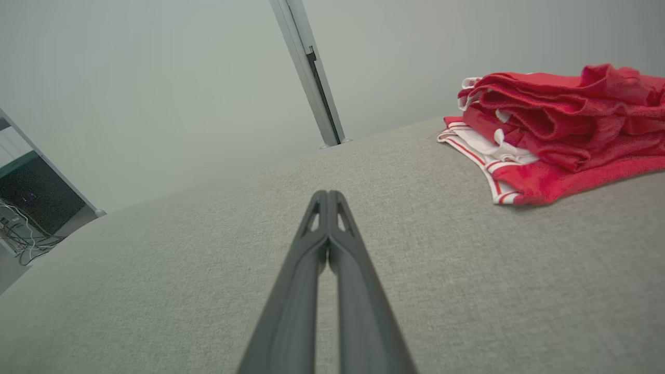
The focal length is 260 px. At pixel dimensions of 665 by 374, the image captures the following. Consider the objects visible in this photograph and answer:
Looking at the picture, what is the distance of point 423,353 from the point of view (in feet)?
0.511

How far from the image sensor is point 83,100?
2.452 feet

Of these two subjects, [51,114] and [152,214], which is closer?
[152,214]

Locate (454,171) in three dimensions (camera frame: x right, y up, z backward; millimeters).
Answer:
(137, 14, -280)

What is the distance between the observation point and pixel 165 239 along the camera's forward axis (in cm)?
35.6

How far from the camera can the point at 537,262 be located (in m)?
0.176

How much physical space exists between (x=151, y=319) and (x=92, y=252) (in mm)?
276

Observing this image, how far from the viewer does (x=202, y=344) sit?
207 mm

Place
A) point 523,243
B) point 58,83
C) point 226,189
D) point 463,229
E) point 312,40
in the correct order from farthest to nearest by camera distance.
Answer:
point 58,83 > point 312,40 > point 226,189 > point 463,229 > point 523,243

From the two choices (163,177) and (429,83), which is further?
(163,177)

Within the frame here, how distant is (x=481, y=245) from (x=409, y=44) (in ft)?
1.833

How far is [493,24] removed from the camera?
562 mm

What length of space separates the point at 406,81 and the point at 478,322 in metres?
0.613

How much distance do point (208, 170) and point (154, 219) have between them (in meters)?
0.453

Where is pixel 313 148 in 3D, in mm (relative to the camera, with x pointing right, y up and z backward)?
(-53, 110, -779)

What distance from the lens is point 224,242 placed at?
30.3 cm

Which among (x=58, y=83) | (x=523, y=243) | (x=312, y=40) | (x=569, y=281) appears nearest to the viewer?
(x=569, y=281)

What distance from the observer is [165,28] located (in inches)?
24.35

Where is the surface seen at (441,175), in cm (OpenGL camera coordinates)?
(12.2, 0.9, -27.9)

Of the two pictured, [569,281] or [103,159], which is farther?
[103,159]

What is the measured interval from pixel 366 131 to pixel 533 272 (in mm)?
606

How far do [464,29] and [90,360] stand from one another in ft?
2.710

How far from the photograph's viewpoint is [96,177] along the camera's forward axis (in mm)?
922
